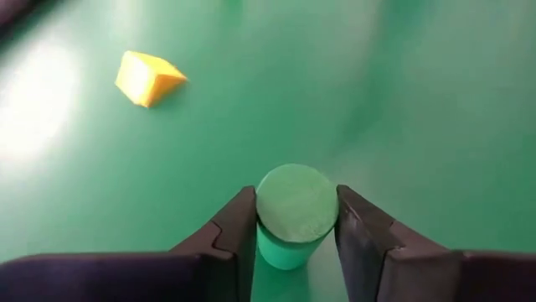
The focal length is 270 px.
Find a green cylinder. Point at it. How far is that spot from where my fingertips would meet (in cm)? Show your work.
Where the fingertips would meet: at (295, 200), depth ~ 11.0 cm
Green cylinder: at (292, 205), depth ~ 9.6 cm
Forward = object depth - fingertip depth = 9.6 - 11.0 = -1.4 cm
Right of the fingertips ~ -0.2 cm
Down from the fingertips ~ -0.1 cm
Distance = sqrt(forward**2 + right**2 + down**2) = sqrt((-1.4)**2 + (-0.2)**2 + (-0.1)**2) = 1.4 cm
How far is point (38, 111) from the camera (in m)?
0.202
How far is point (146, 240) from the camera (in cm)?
15.5
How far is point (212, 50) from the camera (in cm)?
22.9
